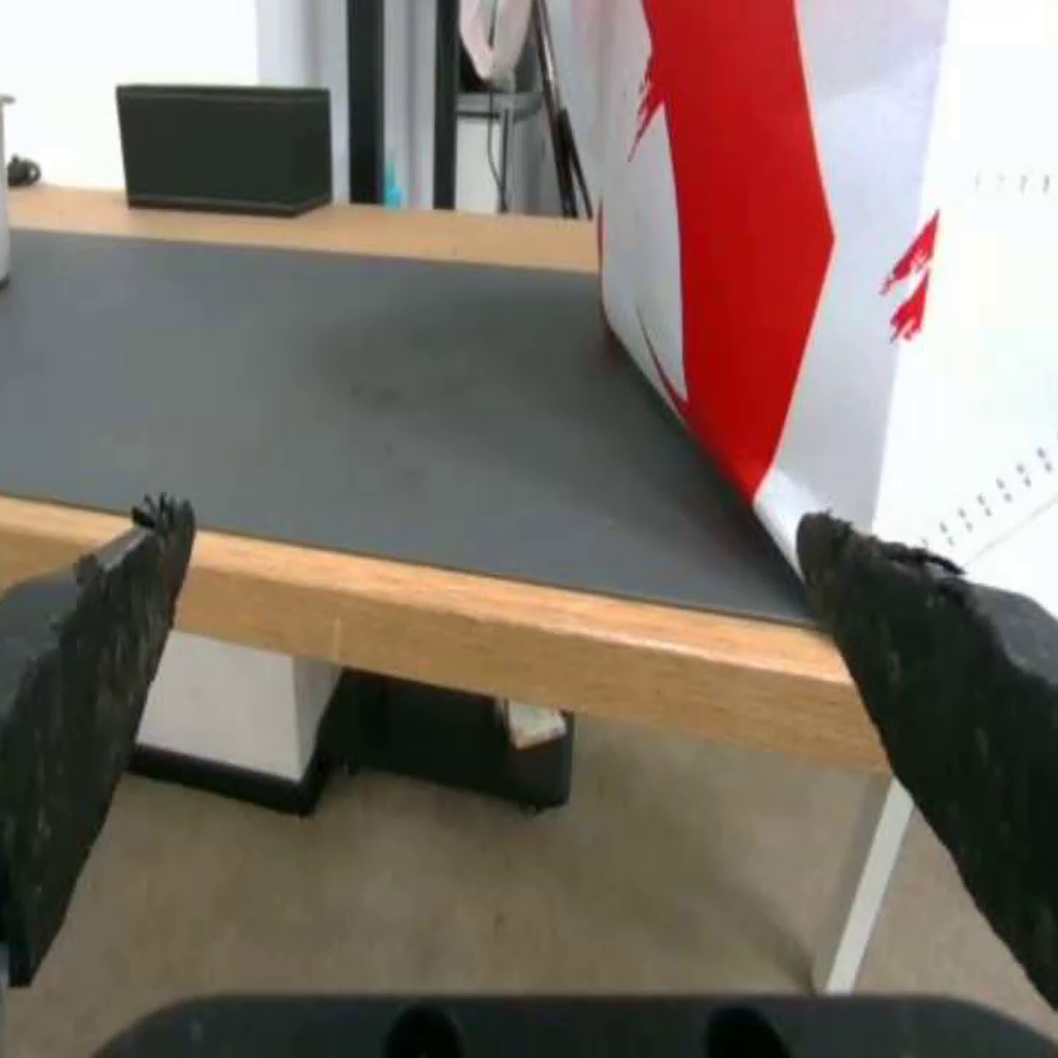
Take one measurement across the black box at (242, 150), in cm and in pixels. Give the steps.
Physical size ≈ 22.4 cm
Edge pixels: (123, 148), (331, 152)
Apparent size = √((331 - 123)² + (152 - 148)²) = 208 px
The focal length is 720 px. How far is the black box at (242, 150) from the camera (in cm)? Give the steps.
Distance from the camera = focal length × physical size / apparent size = 720 × 22.4 / 208 = 77.5 cm
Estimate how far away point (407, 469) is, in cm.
28.1
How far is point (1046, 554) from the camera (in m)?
0.19
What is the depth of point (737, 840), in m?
1.28
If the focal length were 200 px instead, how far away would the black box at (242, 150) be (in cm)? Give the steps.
Distance from the camera = focal length × physical size / apparent size = 200 × 22.4 / 208 = 21.5 cm
